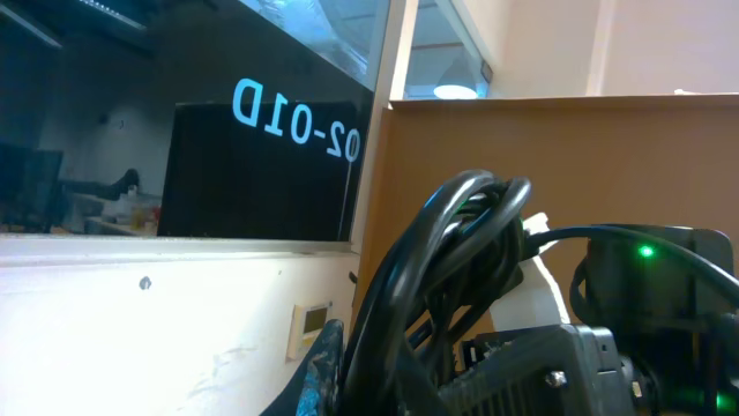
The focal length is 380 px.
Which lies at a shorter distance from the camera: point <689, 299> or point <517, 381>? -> point <517, 381>
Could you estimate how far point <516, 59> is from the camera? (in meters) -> roughly 1.917 metres
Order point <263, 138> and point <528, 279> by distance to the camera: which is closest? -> point <528, 279>
